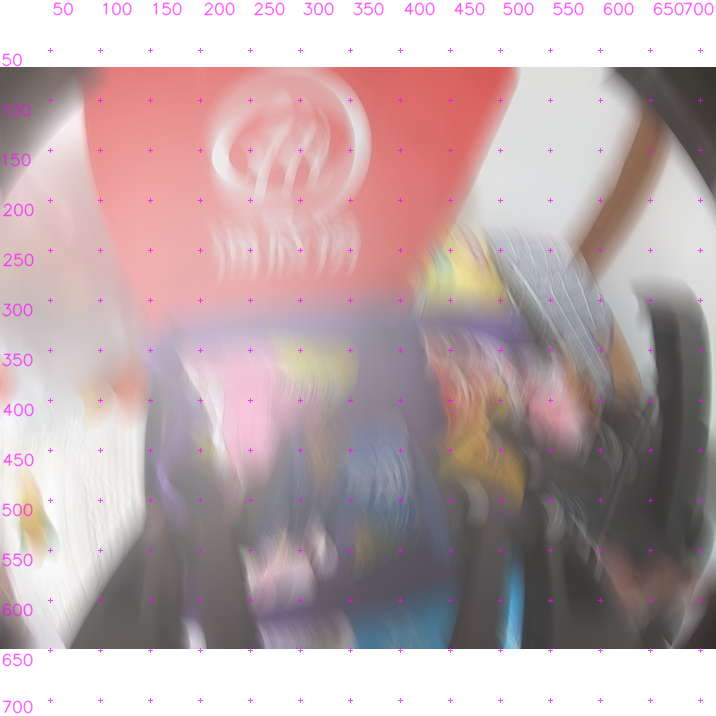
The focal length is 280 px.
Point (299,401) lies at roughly 13.3 centimeters from the camera.
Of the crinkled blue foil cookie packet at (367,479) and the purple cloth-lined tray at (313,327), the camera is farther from the purple cloth-lined tray.
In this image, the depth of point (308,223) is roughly 14.5 centimeters.
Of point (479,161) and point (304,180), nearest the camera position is point (304,180).
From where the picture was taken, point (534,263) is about 28.8 centimeters away.
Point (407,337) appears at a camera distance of 23.6 centimeters.
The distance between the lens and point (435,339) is 24.4 centimeters.
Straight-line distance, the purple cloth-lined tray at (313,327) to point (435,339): 11.2 centimeters.
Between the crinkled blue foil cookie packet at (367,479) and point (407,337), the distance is 15.9 centimeters.
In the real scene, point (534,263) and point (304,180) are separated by 32.3 centimeters, point to point.
